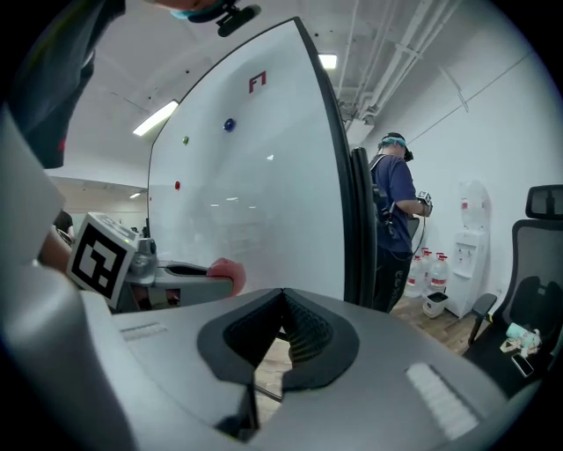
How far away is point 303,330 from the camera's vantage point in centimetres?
7.3

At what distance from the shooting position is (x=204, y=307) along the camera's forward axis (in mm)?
64

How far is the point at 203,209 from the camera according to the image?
330mm

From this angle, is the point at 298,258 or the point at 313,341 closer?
the point at 313,341

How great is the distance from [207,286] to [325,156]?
239 mm

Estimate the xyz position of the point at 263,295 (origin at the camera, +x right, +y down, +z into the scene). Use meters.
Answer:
(-0.014, 0.053, 0.088)

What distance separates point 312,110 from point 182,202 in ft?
1.539

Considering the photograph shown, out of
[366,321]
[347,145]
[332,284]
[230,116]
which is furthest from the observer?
[230,116]

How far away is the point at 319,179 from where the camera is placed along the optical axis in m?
0.187

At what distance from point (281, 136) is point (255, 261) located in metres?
0.236

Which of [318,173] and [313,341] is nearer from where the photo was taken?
[313,341]

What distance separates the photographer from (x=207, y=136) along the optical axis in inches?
12.47

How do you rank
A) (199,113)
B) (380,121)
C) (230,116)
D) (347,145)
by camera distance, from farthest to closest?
(380,121) > (199,113) > (230,116) > (347,145)

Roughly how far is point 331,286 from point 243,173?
26.1cm

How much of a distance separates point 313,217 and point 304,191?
4.1cm

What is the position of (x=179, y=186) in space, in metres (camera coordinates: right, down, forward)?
(-0.378, -0.129, 0.407)

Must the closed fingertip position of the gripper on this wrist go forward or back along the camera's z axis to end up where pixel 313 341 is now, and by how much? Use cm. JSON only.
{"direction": "back", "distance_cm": 4.2}

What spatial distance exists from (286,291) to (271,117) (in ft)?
0.929

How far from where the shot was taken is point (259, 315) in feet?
0.236

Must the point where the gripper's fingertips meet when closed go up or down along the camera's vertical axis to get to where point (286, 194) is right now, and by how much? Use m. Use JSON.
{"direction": "up", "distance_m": 0.098}

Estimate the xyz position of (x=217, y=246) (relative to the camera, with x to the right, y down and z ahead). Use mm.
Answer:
(-164, 61, 309)

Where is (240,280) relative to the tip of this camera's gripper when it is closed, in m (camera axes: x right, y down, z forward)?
(-0.056, 0.033, 0.074)

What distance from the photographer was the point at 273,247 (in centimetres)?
23.2

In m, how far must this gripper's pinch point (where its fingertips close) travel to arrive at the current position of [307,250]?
0.106

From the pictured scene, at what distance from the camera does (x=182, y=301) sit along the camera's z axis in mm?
119

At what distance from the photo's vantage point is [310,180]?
0.193m

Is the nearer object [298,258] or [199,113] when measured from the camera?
[298,258]
